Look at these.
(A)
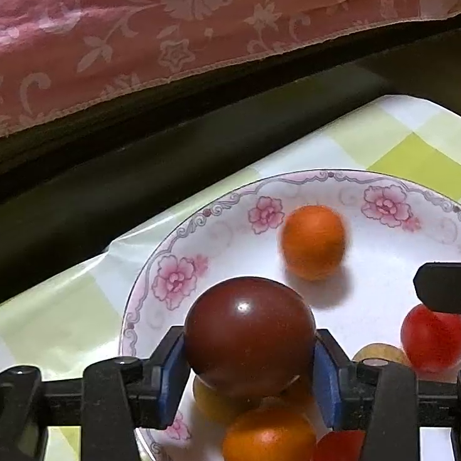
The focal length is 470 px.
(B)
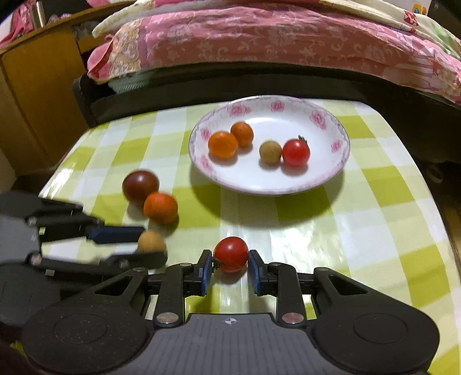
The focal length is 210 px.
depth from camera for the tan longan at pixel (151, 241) 16.4 cm.
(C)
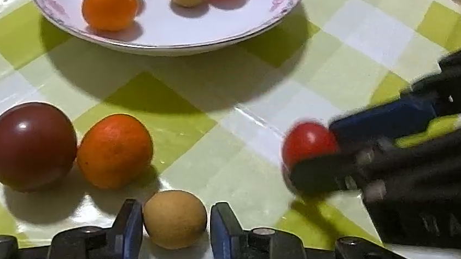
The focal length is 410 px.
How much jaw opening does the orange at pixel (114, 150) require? 3.4 cm.
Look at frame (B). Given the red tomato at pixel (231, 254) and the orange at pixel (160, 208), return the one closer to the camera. The red tomato.
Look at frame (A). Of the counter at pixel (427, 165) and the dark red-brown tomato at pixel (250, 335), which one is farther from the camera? The counter.
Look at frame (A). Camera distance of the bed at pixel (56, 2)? 18.0 cm.
